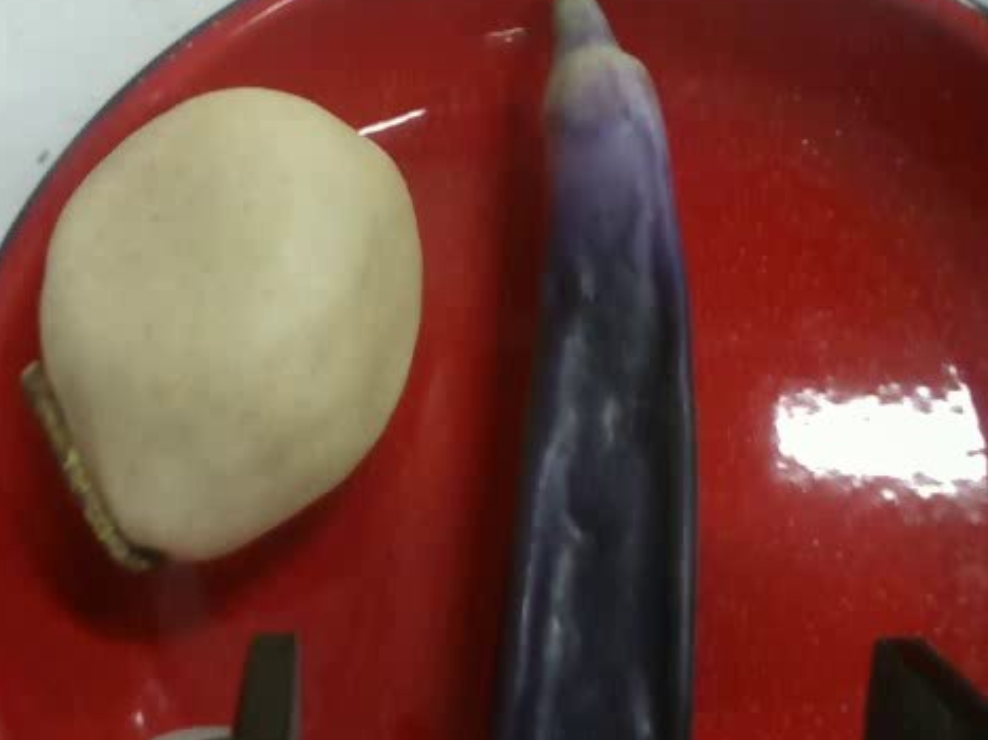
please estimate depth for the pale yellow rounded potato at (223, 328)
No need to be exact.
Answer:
About 22 centimeters
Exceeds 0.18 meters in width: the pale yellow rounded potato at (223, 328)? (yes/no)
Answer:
No
